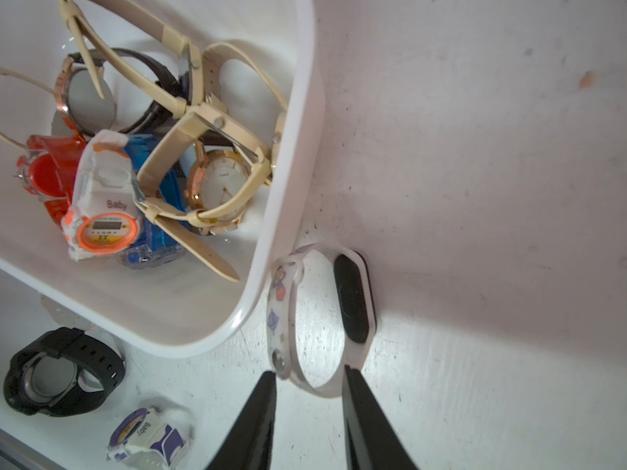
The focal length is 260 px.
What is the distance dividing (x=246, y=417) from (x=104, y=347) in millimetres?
207

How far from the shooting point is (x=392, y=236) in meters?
0.144

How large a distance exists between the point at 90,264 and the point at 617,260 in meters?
0.269

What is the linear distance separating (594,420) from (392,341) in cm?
9.5

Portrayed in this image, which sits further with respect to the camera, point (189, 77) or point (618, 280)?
point (189, 77)

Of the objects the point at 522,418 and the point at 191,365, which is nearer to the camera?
the point at 522,418

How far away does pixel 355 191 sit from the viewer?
14.7 cm

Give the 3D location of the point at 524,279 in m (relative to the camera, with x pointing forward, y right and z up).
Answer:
(0.127, 0.103, -0.020)

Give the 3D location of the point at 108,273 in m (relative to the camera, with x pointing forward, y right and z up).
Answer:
(0.151, -0.116, -0.020)

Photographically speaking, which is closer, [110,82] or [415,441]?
[415,441]

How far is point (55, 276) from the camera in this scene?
0.138 meters

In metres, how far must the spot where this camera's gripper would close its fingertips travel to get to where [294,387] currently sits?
0.083

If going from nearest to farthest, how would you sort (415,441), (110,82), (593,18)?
(593,18), (415,441), (110,82)

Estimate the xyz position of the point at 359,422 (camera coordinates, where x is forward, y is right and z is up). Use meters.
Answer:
(0.071, 0.012, -0.047)

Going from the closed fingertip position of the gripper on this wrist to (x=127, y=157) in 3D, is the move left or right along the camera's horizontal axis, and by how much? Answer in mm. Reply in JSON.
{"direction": "left", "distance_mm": 97}

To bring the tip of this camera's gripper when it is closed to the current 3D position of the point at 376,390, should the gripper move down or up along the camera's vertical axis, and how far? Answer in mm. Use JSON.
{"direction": "down", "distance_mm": 34}

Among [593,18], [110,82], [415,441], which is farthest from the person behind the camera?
[110,82]

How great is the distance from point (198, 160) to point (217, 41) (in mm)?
78

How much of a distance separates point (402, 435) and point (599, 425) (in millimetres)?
91

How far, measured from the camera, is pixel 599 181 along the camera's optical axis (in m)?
0.116

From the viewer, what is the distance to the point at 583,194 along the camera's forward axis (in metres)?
0.118

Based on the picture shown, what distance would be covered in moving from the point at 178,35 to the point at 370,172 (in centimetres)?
13.1

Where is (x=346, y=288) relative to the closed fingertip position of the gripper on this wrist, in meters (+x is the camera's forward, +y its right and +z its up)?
(0.046, 0.016, 0.023)

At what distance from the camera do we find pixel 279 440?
0.065 meters

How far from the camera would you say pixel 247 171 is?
0.450 ft

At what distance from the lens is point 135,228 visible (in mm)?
140

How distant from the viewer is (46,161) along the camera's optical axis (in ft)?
0.574
